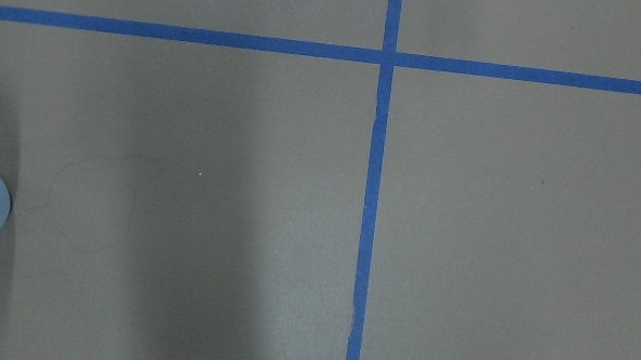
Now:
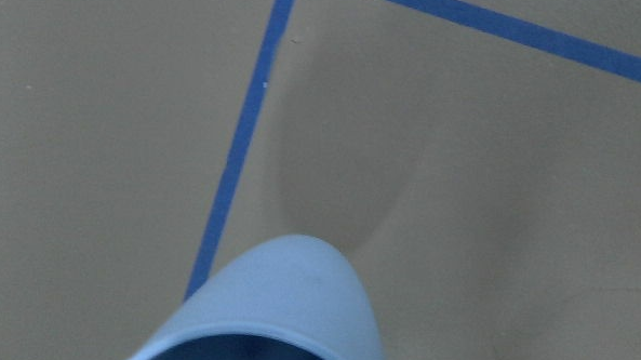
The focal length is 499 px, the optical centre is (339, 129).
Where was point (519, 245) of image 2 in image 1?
[19, 150]
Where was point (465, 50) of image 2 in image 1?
out of view
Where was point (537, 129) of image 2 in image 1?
[8, 70]
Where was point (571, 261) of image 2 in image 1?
[54, 150]
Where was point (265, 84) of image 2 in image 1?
out of view
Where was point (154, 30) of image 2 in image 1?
out of view
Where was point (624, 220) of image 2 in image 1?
[77, 114]
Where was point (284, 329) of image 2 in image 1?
out of view
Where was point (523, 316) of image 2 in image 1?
[37, 197]
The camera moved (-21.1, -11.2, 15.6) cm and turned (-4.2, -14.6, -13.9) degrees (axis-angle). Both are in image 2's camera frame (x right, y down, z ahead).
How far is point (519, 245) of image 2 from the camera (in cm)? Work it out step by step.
Match in image 1: (19, 150)
Lens distortion: small
Corrected for the turn = (19, 150) rotated by (4.2, 14.6, 13.9) degrees = (182, 59)
Parallax in x = 182 - 519 = -337 px
Pixels from centre = 182 - 339 = -157 px
Depth = (focal length × move right - pixels from centre × move ahead) / parallax = (499 × (-21.1) - (-157) × 15.6) / (-337) = (-10528.9 - (-2449.2)) / (-337) = -8079.7 / (-337) = 24.0 cm
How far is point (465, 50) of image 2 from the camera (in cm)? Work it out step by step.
Match in image 1: out of view, so can't triangulate
Estimated depth ≈ 23.6 cm
